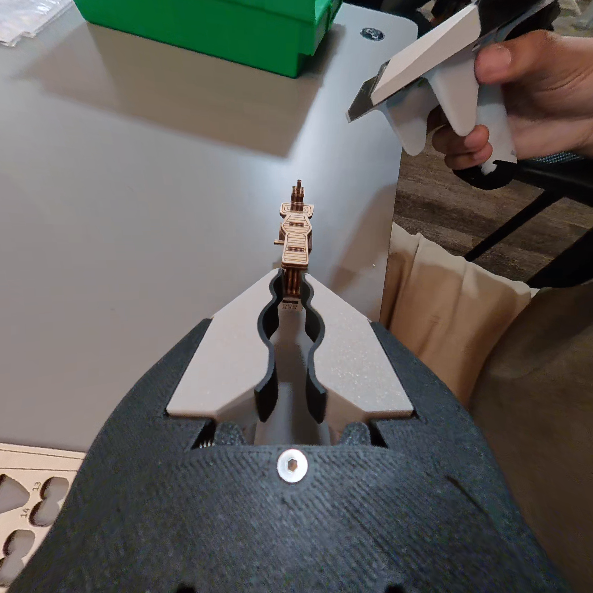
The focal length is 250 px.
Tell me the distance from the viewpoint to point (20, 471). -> 4.9 in
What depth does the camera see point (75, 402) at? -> 5.6 in
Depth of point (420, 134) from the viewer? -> 7.5 in
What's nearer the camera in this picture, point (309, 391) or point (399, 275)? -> point (309, 391)
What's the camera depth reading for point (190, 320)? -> 6.6 in
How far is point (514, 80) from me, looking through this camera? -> 6.1 in
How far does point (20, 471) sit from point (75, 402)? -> 1.4 in
